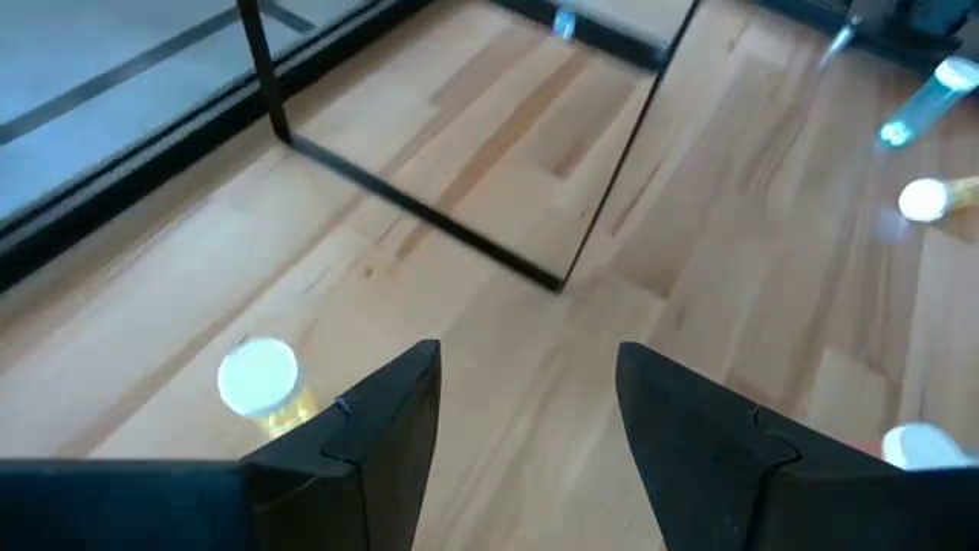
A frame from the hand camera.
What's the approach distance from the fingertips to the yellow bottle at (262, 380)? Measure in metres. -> 0.050
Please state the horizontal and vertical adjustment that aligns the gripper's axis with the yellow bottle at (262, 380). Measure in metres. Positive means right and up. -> -0.089, -0.034
